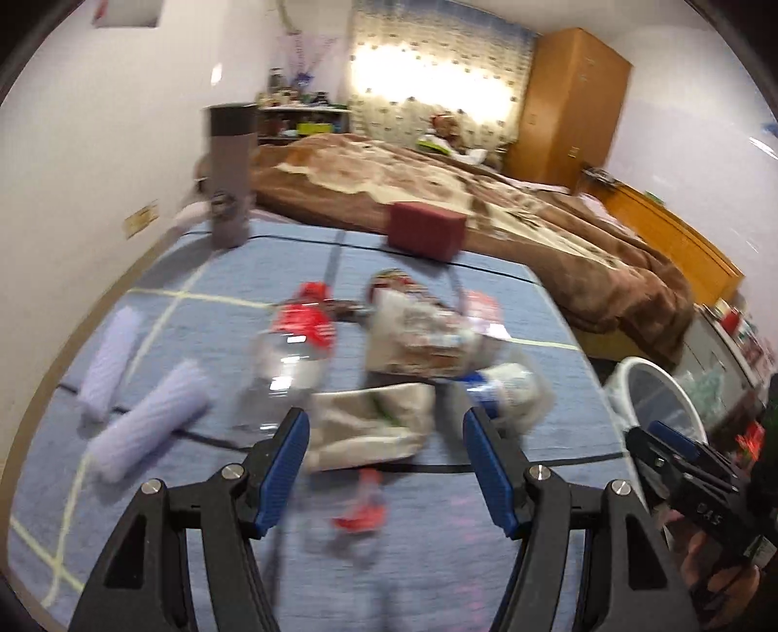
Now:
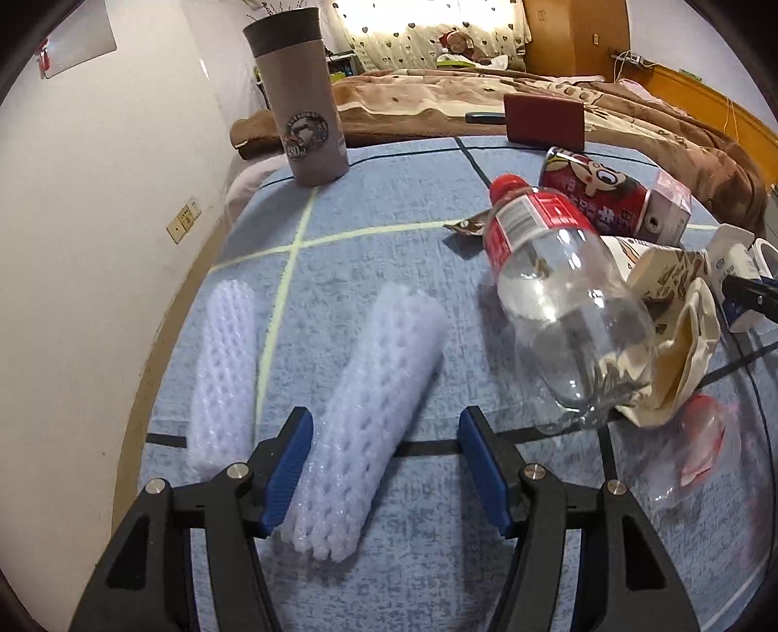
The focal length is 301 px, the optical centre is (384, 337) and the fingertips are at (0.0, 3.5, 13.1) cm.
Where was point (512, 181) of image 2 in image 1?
[311, 289]
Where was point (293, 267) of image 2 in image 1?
[173, 309]
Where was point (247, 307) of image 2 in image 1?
[133, 327]
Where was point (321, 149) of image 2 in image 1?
[228, 221]
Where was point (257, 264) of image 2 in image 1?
[154, 299]
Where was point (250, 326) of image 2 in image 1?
[131, 340]
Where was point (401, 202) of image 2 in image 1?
[257, 282]
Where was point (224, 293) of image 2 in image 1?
[125, 314]
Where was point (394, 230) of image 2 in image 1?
[238, 303]
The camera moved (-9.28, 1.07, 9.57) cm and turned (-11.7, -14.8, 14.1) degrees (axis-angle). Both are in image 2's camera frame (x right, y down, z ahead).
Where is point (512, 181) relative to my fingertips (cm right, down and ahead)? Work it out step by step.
Match in image 1: (311, 289)
Lens distortion: too large to triangulate
Depth by eye ≈ 15.9 cm
Right of the camera ≈ 8.1 cm
Down from the camera ≈ -9.8 cm
From the fingertips = (right, down, depth) - fingertips = (8.1, -9.8, 15.9) - (0.0, 3.5, 13.1) = (8.1, -13.3, 2.8) cm
Would closing now pinch that exact spot? no
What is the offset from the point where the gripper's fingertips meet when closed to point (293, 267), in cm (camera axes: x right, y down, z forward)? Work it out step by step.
Match in image 1: (173, 309)
Lens distortion: too large to triangulate
Depth by eye ≈ 20.2 cm
Right of the camera ≈ -6.4 cm
Down from the camera ≈ -4.9 cm
From the fingertips = (right, down, depth) - fingertips = (-6.4, -4.9, 20.2) - (0.0, 3.5, 13.1) = (-6.4, -8.4, 7.1) cm
Would closing now pinch that exact spot? no
